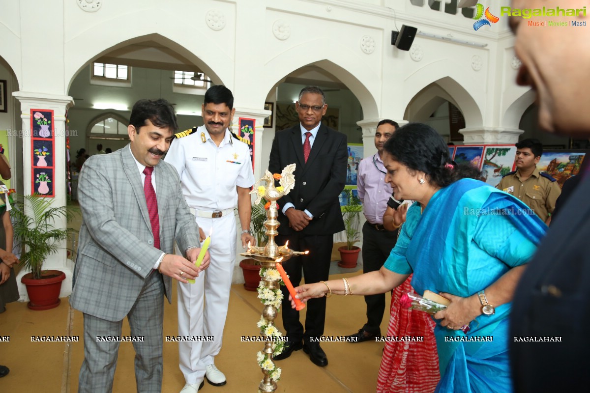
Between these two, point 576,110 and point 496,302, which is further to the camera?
point 496,302

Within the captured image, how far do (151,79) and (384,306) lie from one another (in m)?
14.5

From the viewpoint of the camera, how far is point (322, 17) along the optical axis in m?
6.09

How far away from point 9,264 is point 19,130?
5008mm

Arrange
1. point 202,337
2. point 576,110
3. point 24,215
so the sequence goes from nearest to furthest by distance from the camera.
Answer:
point 576,110 → point 202,337 → point 24,215

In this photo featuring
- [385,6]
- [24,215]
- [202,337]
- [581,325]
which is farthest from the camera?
[385,6]

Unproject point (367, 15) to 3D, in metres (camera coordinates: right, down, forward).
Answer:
(1.06, -2.67, 6.40)

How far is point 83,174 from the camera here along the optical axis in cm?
208

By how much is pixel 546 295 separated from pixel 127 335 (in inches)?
159

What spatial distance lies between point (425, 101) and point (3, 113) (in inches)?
338

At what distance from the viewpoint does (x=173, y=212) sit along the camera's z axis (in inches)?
93.7

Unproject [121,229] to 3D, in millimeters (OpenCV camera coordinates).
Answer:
(-797, 150, 1989)

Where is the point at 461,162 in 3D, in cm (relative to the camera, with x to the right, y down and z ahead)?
(74, -15, 194)

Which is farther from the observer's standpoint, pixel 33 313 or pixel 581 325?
pixel 33 313

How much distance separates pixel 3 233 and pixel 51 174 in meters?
1.57

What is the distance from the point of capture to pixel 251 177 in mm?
3334

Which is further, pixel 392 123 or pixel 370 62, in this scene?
pixel 370 62

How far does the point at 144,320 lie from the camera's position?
229 cm

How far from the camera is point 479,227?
1.58m

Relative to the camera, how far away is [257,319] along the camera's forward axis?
4309mm

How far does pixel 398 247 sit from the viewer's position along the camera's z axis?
2.08 meters

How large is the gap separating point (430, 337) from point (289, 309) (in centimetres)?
129

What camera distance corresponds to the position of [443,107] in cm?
1409
